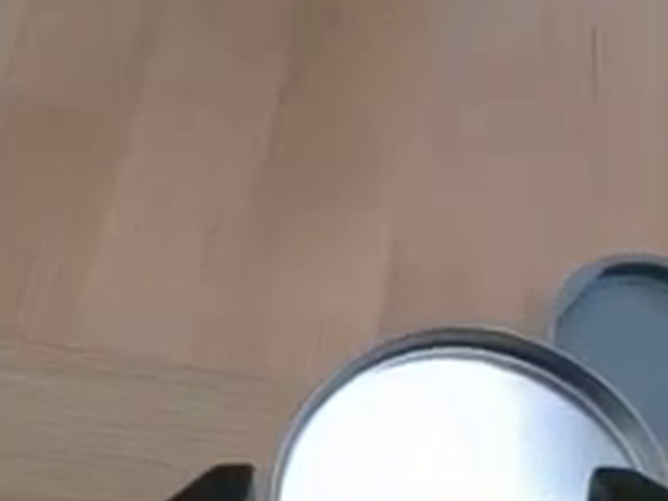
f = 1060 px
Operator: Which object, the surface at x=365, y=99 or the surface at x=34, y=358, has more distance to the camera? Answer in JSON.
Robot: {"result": "surface at x=365, y=99"}
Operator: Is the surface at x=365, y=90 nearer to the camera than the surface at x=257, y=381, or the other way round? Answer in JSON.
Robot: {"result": "surface at x=257, y=381"}
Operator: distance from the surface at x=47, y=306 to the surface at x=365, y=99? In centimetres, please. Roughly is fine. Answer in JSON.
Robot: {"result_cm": 13}
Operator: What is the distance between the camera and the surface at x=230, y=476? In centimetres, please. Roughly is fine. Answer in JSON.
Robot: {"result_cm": 9}
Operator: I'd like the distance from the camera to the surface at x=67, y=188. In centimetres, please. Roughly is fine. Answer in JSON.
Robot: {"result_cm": 35}
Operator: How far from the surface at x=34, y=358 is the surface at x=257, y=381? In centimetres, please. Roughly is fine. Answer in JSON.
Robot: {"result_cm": 6}
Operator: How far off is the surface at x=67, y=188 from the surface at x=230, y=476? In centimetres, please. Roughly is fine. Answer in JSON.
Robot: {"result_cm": 27}
